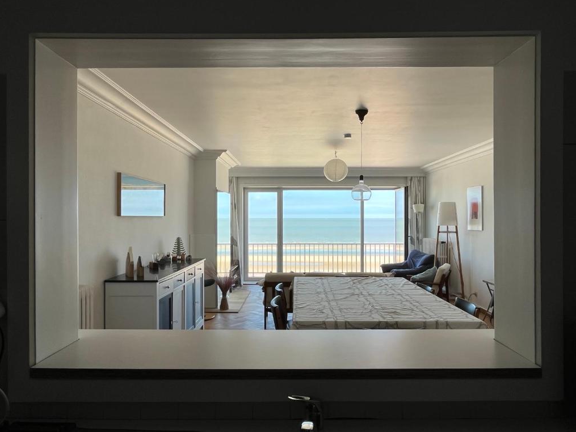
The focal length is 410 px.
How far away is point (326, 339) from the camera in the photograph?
1.45m

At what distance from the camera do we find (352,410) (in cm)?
122

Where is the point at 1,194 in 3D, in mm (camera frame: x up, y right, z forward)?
(63, -843, 1203)

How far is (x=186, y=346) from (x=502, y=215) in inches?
45.4

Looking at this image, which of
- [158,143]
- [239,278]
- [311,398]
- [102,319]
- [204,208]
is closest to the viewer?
[311,398]

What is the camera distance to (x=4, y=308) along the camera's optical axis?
3.88ft

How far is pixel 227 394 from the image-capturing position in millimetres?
1177

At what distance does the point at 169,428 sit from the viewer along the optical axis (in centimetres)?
117

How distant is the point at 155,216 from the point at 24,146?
11.7 feet

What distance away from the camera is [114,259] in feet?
12.3

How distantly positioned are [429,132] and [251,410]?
4.59 meters

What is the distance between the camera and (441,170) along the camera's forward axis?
8.06 meters

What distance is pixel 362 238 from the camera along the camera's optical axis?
9658mm

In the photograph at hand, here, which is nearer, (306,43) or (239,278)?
(306,43)

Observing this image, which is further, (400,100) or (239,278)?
(239,278)

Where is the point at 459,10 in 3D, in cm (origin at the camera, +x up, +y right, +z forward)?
(59, 50, 118)

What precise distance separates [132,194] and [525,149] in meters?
3.59

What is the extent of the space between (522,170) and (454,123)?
3.67 meters

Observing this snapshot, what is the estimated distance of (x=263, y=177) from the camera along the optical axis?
910 centimetres

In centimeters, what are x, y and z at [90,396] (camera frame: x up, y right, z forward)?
(-52, -57, 118)

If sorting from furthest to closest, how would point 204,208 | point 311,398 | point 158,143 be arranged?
point 204,208 → point 158,143 → point 311,398

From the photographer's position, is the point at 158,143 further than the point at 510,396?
Yes

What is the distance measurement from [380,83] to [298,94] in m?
0.70
